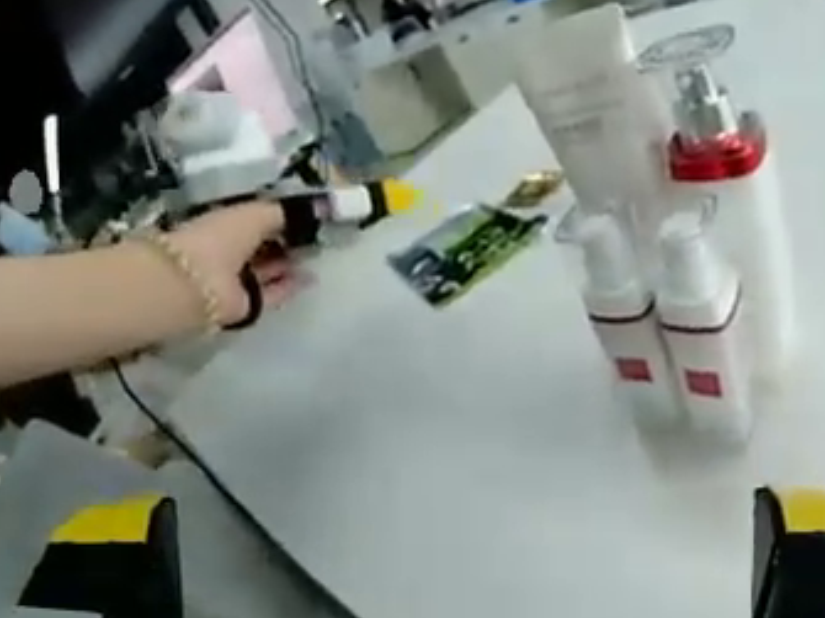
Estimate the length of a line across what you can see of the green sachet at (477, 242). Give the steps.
Real size ~ 13.6 cm
Edge pixels: (410, 285), (527, 211)
Size in pixels = sqrt((527 - 410)**2 + (285 - 211)**2) = 138 px
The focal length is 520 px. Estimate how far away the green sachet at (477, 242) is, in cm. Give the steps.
Depth = focal length * real size / size in pixels = 520 * 13.6 / 138 = 51.2 cm
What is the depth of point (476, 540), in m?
0.241
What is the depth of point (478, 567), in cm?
22.7
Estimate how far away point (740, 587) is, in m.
0.157
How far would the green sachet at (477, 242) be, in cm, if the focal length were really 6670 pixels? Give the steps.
Depth = focal length * real size / size in pixels = 6670 * 13.6 / 138 = 657.3 cm
